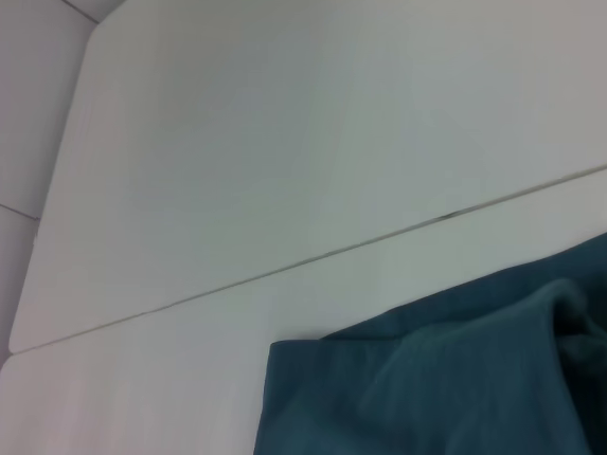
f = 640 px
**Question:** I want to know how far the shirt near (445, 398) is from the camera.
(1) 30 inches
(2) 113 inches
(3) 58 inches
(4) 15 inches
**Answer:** 4

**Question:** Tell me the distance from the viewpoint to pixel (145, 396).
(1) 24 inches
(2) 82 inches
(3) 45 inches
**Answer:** 1

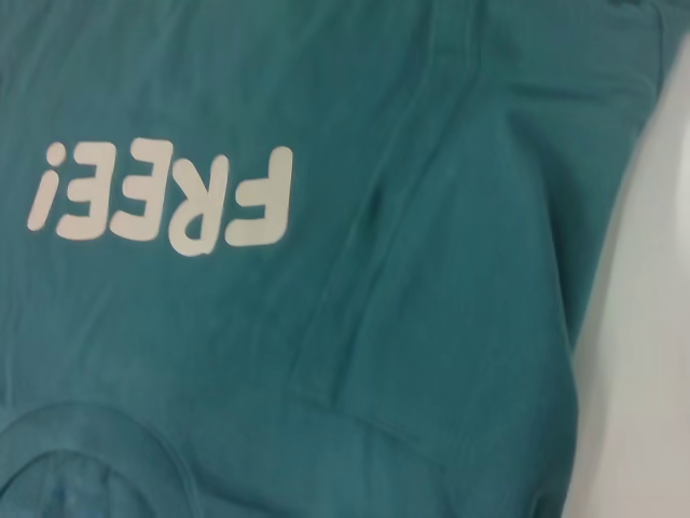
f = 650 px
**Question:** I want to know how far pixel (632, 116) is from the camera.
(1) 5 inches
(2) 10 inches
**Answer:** 2

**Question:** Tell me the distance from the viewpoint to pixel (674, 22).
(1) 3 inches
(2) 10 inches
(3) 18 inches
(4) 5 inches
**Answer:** 2

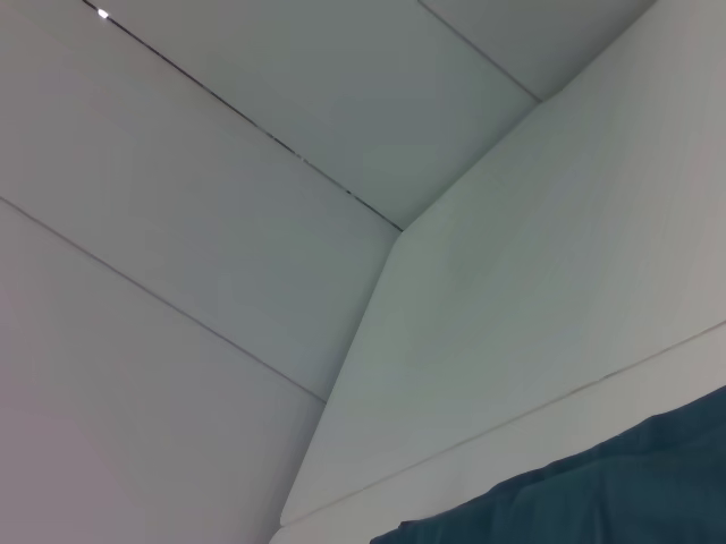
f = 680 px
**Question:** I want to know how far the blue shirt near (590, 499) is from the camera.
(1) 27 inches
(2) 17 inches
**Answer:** 2

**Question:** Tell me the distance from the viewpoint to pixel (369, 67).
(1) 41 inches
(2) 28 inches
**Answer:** 1

